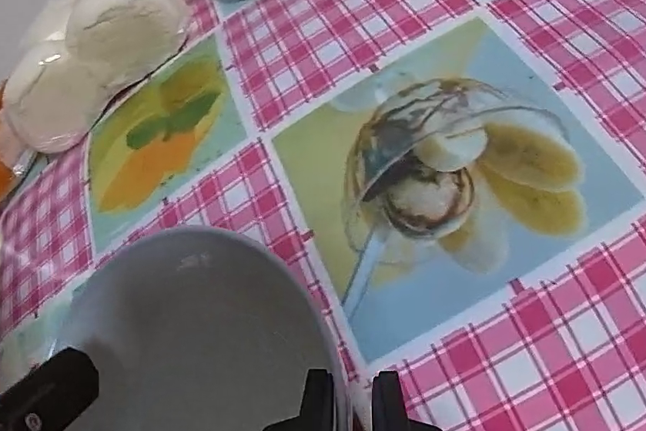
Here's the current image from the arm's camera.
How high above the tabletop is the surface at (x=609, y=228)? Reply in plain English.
The surface at (x=609, y=228) is 0.0 inches above the tabletop.
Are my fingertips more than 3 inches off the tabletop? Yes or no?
no
